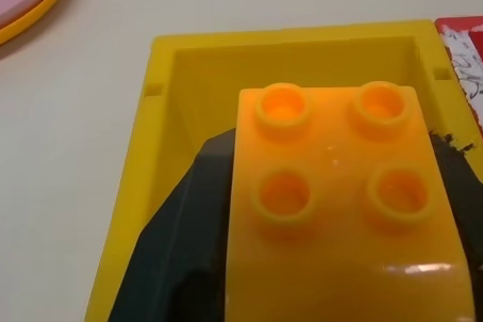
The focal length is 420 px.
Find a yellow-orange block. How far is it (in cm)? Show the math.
Position in the image: (347, 260)
Edges: (230, 219), (452, 219)
Span in pixels = 452 - 230 = 222 px
Real span ≈ 3.3 cm
Depth = focal length · real span / span in pixels = 420 · 3.3 / 222 = 6.2 cm
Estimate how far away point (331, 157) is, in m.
0.068
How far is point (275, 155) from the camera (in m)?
0.068
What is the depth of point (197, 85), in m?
0.187
